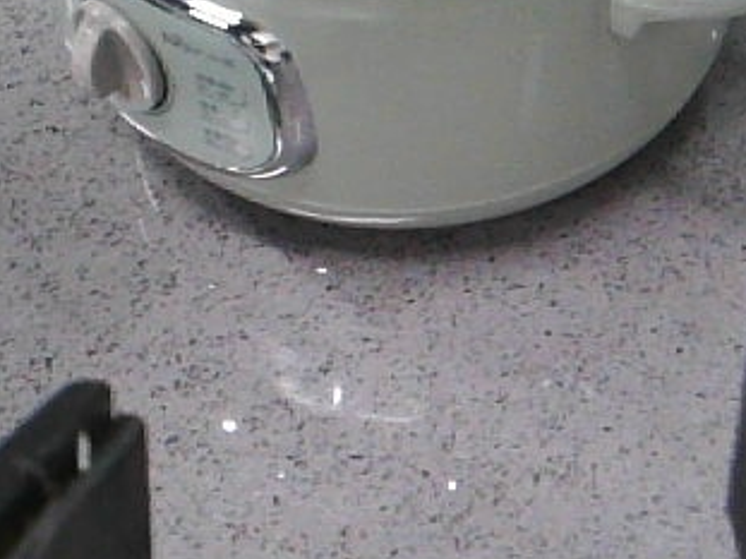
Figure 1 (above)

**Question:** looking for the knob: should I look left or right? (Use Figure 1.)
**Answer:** left

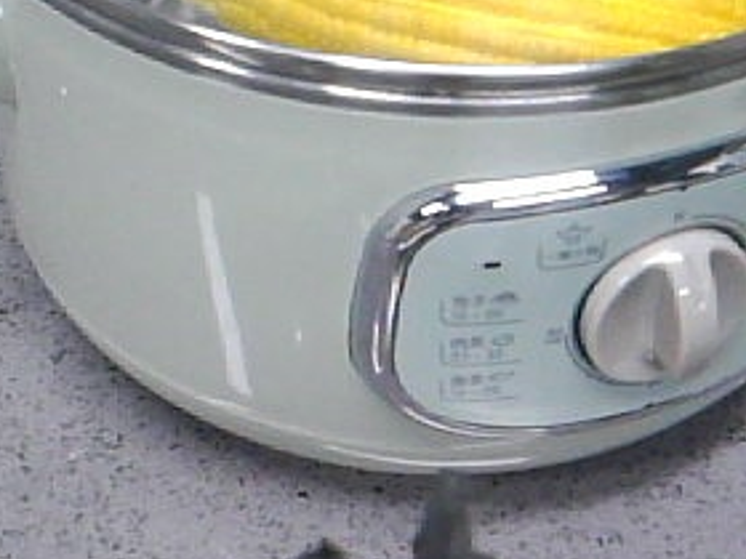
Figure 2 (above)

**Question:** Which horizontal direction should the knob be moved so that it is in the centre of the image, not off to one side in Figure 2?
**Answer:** left

